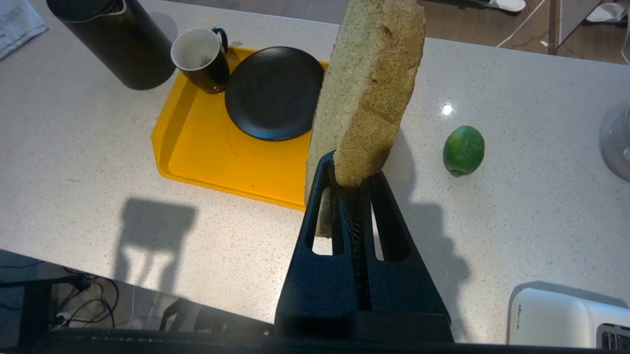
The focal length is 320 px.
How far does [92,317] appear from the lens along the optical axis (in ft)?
4.38

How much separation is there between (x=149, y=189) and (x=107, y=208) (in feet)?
0.28

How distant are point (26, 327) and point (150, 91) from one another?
1.30 metres

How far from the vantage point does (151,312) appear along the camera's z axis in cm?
131.4

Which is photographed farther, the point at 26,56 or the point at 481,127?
the point at 26,56

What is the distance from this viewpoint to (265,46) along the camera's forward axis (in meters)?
0.67

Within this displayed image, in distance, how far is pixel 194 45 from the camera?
0.59 meters

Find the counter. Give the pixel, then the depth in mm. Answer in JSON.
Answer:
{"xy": [73, 147], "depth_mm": 633}

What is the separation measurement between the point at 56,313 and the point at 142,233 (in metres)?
1.21

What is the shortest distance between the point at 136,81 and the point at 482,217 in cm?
70.6

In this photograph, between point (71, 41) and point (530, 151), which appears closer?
point (530, 151)

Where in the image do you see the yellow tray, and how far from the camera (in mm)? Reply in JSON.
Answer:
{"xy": [206, 158], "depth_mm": 603}

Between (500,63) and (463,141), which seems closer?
(463,141)

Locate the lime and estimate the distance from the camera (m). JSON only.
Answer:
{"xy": [463, 150], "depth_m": 0.514}

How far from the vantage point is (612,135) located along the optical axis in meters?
0.54

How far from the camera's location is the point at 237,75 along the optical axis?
24.63 inches

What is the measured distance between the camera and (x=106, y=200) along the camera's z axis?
0.59 metres

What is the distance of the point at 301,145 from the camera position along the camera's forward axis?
597mm

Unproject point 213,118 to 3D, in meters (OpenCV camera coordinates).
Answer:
(-0.203, -0.117, 0.627)

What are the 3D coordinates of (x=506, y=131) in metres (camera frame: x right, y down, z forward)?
(0.351, -0.086, 0.580)
